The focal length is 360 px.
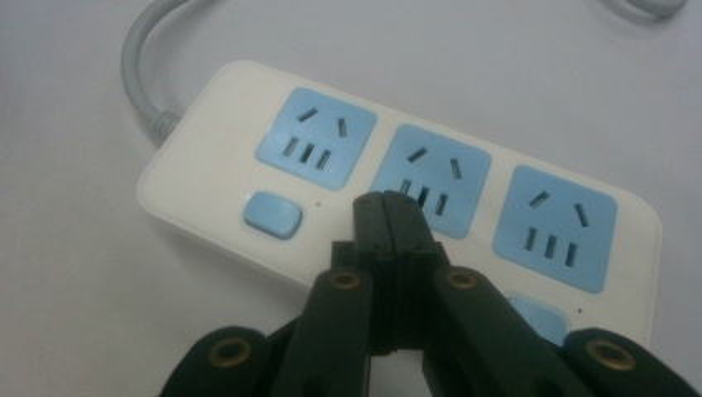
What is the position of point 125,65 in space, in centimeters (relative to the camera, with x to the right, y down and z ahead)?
(-9.9, -5.8, 15.7)

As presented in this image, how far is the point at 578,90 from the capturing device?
171 mm

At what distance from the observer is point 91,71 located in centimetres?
18.0

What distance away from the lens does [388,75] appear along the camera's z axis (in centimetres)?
17.6

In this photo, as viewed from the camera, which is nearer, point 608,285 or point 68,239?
point 608,285

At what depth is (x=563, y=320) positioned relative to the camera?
10.3cm

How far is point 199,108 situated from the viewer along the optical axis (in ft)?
0.444

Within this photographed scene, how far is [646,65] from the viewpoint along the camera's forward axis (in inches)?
6.95

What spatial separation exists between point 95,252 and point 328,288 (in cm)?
12.5

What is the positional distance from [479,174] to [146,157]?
0.141 metres

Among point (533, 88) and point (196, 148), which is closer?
point (196, 148)

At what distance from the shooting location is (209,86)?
140 millimetres

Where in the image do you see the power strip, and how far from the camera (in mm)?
(216, 106), 135 mm

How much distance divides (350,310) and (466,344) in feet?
0.063

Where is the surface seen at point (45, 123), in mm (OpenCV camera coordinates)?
(-144, -36, 169)

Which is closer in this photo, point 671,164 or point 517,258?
point 517,258

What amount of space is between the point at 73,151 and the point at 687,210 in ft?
0.876

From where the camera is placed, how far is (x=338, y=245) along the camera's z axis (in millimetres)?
87
